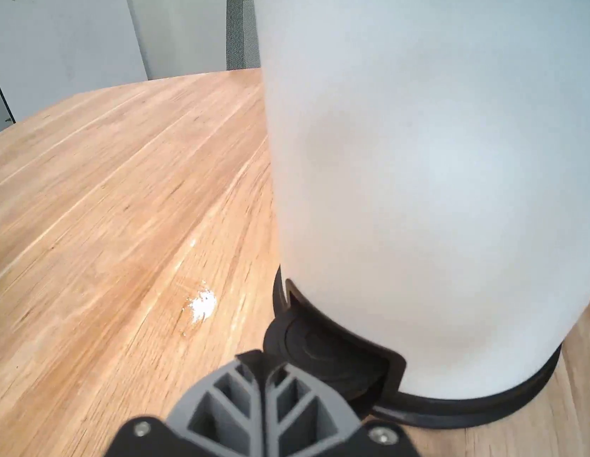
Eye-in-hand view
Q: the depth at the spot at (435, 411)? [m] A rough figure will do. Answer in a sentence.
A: The spot at (435, 411) has a depth from the camera of 0.15m.
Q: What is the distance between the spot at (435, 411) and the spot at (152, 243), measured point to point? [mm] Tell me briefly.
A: Straight-line distance, the spot at (435, 411) to the spot at (152, 243): 244mm.
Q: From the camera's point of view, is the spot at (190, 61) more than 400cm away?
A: nope
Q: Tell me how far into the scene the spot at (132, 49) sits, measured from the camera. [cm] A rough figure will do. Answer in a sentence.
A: The distance between the lens and the spot at (132, 49) is 243cm.
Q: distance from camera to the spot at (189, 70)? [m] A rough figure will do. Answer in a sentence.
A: From the lens, the spot at (189, 70) is about 2.71m away.
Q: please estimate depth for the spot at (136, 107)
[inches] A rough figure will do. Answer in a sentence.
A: The spot at (136, 107) lies at roughly 25in from the camera.
